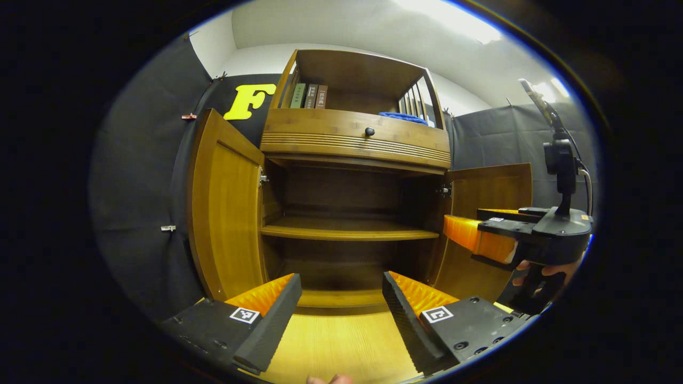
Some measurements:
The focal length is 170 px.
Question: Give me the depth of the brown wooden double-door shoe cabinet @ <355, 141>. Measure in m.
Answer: Roughly 0.425 metres from the viewpoint.

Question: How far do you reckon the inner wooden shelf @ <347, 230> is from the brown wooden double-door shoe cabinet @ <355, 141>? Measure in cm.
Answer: Straight line: 29.6 centimetres.

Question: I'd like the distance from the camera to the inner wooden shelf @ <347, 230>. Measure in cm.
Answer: 50.7 centimetres.

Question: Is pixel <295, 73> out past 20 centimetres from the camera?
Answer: yes

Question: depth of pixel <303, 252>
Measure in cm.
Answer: 80.7 centimetres or so.

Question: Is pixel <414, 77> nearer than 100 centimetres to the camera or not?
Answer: yes

